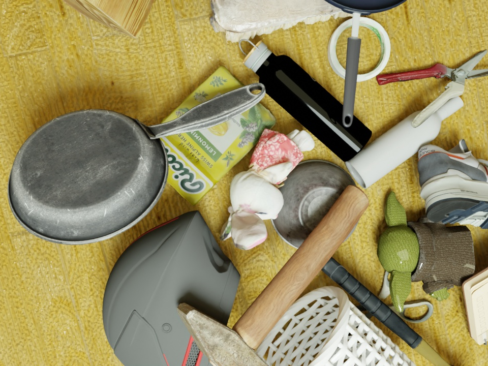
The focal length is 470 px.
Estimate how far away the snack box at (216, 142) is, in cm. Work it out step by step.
Opposite edges: (174, 188), (260, 103)
True size ~ 17.7 cm
Size in the image = sqrt((260 - 174)**2 + (188 - 103)**2) = 121 px
Depth = focal length * true size / size in the image = 470 * 17.7 / 121 = 68.8 cm
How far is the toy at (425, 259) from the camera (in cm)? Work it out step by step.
Opposite edges: (395, 194), (395, 309)
True size ~ 17.5 cm
Size in the image = 309 - 194 = 115 px
Depth = focal length * true size / size in the image = 470 * 17.5 / 115 = 71.5 cm
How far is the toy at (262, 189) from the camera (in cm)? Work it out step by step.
Opposite edges: (297, 129), (236, 247)
True size ~ 18.7 cm
Size in the image = sqrt((297 - 236)**2 + (247 - 129)**2) = 133 px
Depth = focal length * true size / size in the image = 470 * 18.7 / 133 = 66.1 cm
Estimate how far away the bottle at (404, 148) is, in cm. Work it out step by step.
Opposite edges: (352, 177), (461, 98)
True size ~ 20.5 cm
Size in the image = sqrt((461 - 352)**2 + (177 - 98)**2) = 135 px
Depth = focal length * true size / size in the image = 470 * 20.5 / 135 = 71.4 cm
